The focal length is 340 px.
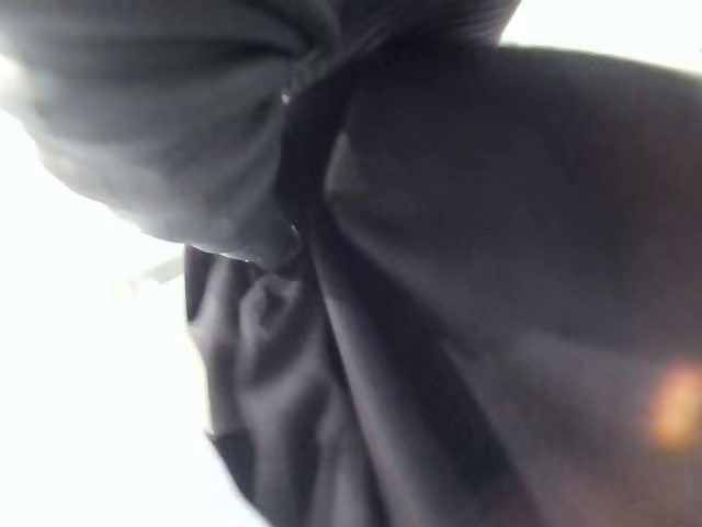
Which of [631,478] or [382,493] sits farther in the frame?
[382,493]

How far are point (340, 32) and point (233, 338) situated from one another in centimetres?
8.0

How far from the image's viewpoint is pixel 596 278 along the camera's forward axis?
6.0 centimetres

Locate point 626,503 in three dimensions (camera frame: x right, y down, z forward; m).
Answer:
(0.045, 0.035, 0.053)

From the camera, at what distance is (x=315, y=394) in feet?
0.28

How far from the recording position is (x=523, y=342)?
0.06 metres

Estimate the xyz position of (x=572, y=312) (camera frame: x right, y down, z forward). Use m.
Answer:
(0.042, 0.006, 0.061)

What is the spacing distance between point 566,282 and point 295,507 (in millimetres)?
88

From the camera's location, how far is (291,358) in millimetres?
90

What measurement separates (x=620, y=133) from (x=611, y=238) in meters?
0.02

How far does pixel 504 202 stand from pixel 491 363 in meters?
0.03

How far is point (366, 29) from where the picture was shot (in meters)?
0.07

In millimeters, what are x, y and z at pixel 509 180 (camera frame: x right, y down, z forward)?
(35, -20, 70)

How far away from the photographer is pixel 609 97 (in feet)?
0.20

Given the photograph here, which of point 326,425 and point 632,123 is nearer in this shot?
point 632,123

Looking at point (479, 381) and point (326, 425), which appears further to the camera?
point (326, 425)

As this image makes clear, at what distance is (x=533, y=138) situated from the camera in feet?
0.23

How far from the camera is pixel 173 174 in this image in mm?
47

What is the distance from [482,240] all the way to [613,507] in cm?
4.9

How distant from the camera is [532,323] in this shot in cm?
6.4

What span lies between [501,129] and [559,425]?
0.188ft
